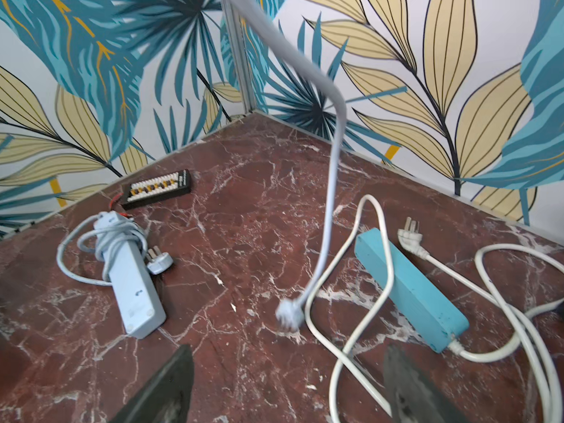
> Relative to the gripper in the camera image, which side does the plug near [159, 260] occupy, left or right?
left
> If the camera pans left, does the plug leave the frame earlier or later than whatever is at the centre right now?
later
